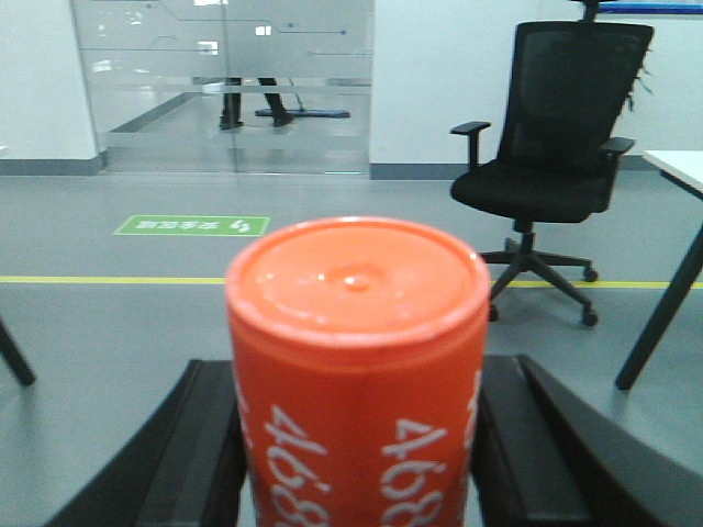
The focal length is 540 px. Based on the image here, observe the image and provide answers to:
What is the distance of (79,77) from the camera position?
3.34 meters

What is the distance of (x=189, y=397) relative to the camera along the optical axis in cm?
9.4

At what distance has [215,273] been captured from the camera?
7.601 feet

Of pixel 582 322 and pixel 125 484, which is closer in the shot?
pixel 125 484

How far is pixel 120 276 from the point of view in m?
2.29

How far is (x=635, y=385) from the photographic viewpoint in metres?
1.69

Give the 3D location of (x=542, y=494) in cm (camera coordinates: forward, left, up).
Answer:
(7.6, -2.6, -3.5)

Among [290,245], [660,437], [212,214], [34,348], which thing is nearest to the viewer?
[290,245]

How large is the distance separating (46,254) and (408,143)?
2.13 meters

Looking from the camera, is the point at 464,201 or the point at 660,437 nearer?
the point at 660,437

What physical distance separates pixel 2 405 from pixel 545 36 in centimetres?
221.7

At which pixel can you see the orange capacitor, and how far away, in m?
(357, 373), 0.075 m

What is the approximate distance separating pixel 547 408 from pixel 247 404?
4.9 cm

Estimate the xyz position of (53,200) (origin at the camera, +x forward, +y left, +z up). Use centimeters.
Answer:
(312.3, 170.2, 24.7)

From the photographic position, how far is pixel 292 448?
0.08 metres

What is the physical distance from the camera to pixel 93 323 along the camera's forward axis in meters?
1.96

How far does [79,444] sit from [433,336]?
1.61 metres

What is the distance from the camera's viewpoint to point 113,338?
1.86 m
